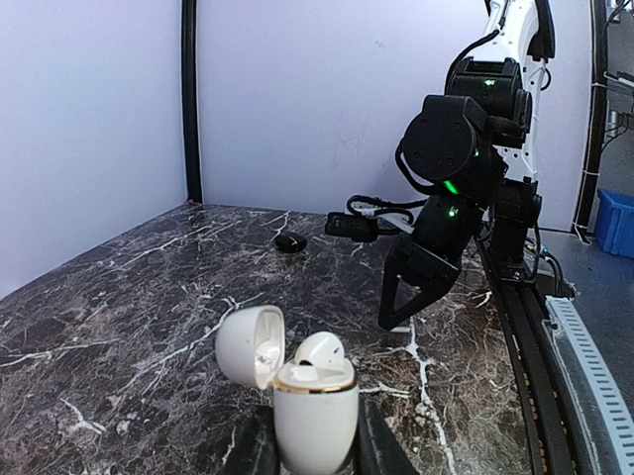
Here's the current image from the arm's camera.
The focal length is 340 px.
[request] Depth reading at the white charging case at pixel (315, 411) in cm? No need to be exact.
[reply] around 7 cm
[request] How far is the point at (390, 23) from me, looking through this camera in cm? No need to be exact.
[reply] around 63 cm
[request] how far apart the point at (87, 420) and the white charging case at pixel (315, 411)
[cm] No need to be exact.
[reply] around 28 cm
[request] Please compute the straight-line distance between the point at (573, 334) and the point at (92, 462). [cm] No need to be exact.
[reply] around 52 cm
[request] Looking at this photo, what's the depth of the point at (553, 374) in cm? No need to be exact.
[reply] around 27 cm
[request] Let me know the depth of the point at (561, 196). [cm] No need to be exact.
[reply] around 64 cm
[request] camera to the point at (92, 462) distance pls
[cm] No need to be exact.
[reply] around 19 cm
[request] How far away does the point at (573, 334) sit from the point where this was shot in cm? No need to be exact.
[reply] around 32 cm
